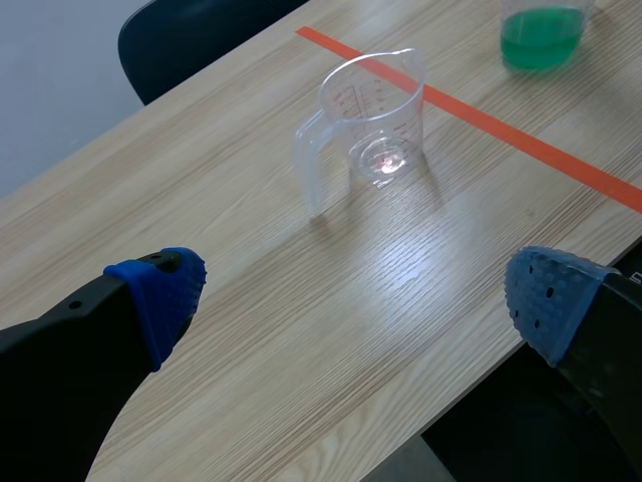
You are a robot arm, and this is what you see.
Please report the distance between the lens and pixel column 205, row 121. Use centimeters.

53.4 centimeters

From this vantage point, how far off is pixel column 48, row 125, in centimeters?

77.3 centimeters

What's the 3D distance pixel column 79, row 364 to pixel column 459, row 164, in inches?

14.0 inches

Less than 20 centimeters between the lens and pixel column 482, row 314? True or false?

false

